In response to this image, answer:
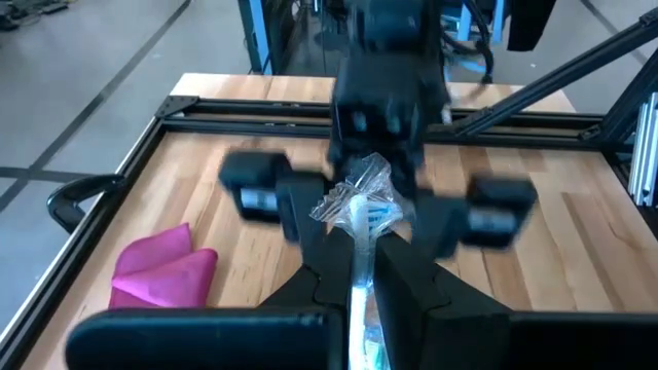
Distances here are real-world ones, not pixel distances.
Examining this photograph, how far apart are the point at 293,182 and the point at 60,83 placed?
310.6 cm

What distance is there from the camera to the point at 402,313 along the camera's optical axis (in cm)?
7.1

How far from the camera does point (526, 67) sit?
7.687 feet

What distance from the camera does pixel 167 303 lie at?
37.2cm

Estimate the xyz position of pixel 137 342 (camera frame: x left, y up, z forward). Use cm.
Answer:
(2.0, -1.6, 3.5)

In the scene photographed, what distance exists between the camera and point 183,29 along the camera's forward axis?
301.1cm

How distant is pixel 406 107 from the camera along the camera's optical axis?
0.185 meters

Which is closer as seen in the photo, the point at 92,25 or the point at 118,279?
the point at 118,279

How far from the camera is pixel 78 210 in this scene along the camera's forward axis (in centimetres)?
46.4

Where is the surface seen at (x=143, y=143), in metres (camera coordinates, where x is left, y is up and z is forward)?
(0.312, 0.075, 0.550)

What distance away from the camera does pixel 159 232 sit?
44.7 centimetres

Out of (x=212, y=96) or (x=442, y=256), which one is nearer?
(x=442, y=256)

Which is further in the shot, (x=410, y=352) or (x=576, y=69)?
(x=576, y=69)

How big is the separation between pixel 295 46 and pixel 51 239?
1.846 m

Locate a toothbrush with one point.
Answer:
[362,210]

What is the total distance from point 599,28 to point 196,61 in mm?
3291

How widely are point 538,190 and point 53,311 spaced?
65.3cm

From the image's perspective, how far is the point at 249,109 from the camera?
607 mm
